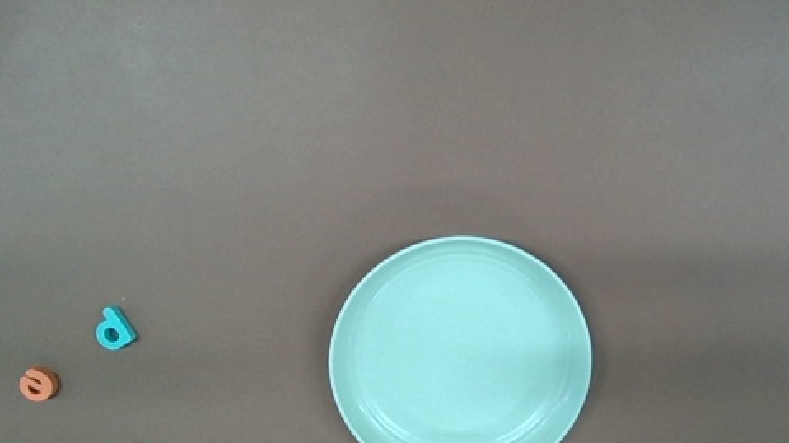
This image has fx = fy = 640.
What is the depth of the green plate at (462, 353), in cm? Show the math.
Physical size ≈ 19.8 cm
Edges: (330, 361), (590, 361)
Apparent size = 590 − 330 = 260 px
Distance = focal length × physical size ÷ apparent size = 640 × 19.8 ÷ 260 = 48.7 cm
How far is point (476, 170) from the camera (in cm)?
47.8
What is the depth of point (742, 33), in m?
0.460
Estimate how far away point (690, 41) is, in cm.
46.1
